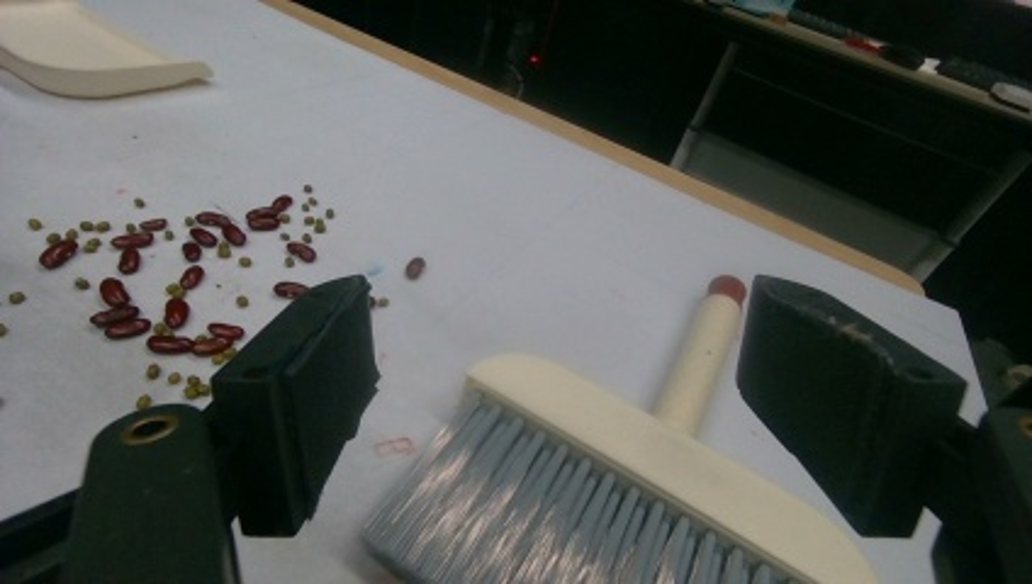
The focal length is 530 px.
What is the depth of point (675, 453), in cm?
20.6
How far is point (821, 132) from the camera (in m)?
1.510
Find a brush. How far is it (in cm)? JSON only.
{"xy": [563, 490], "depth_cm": 19.2}
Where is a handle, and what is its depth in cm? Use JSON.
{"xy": [707, 341], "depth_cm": 27.2}
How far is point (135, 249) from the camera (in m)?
0.240
